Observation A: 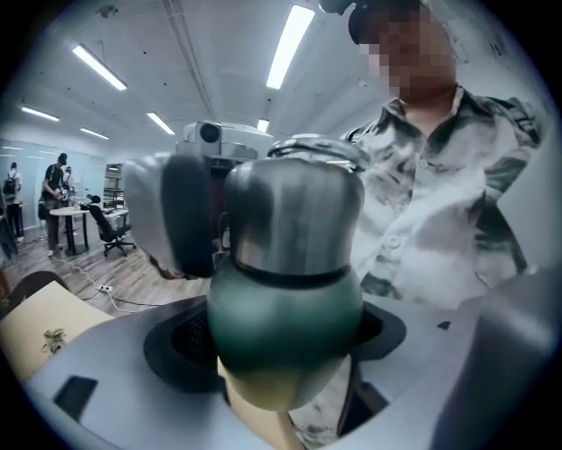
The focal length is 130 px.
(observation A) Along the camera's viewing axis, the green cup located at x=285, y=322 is 0.068 m out.
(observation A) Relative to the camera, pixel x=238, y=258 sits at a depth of 0.086 m.
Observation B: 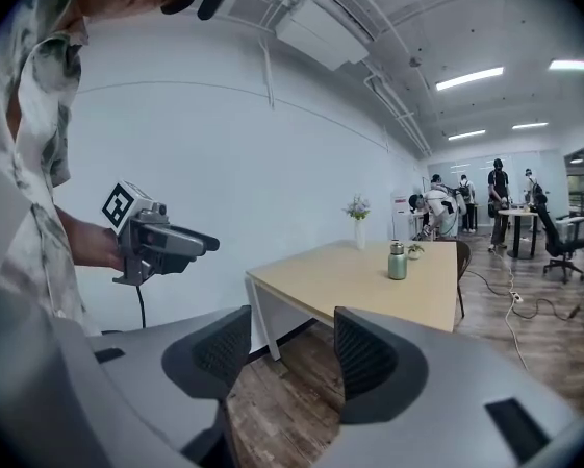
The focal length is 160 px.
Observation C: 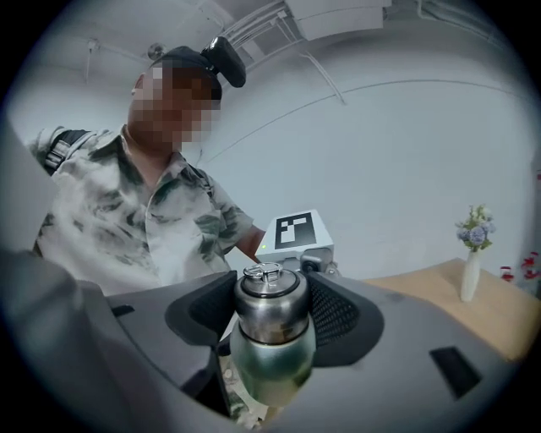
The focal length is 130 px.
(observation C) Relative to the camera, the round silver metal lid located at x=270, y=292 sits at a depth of 0.070 m.
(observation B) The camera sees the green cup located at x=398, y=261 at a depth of 0.549 m.
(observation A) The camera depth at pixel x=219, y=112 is 2.834 m.
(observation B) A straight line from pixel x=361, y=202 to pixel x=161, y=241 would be 1.091 m long.
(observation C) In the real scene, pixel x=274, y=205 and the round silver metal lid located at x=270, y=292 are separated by 1.017 m, point to point.
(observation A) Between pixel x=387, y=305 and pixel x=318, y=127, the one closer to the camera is pixel x=387, y=305.
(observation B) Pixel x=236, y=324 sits 0.079 m from the camera.
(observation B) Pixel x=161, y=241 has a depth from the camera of 0.176 m.
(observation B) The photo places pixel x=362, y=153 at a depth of 2.115 m.
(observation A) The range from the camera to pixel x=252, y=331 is 0.068 m.
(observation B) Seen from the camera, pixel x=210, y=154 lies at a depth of 0.937 m.
